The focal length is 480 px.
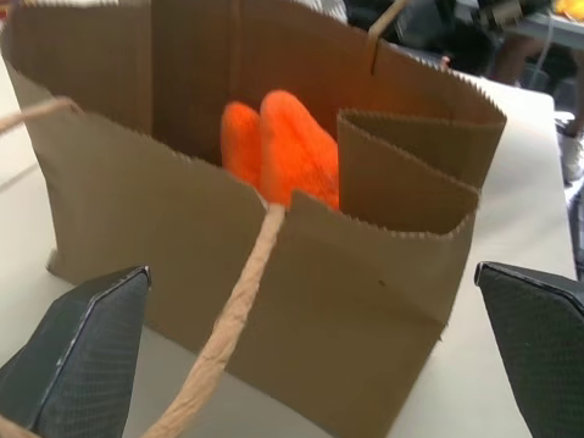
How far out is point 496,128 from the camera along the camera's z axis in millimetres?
201

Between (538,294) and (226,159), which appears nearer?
(538,294)

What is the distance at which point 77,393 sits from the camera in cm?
6.0

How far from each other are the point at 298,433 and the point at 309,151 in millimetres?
131

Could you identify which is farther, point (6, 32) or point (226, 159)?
point (226, 159)

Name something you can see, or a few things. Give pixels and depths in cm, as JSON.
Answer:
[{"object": "orange plush toy", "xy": [281, 150], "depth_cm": 22.8}]

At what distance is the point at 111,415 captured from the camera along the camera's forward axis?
0.070 m

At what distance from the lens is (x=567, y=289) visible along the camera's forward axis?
78mm

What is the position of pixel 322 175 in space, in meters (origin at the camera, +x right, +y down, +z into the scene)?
(0.013, -0.019, 0.213)

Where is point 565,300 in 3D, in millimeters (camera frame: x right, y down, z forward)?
(42, 13, 75)

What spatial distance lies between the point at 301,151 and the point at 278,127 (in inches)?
0.77

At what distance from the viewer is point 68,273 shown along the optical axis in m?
0.254

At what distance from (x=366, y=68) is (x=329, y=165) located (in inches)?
3.51

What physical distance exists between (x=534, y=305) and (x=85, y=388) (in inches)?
2.83

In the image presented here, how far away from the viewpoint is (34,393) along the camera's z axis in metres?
0.053

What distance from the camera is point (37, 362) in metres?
0.058

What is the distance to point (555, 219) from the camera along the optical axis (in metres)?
0.422
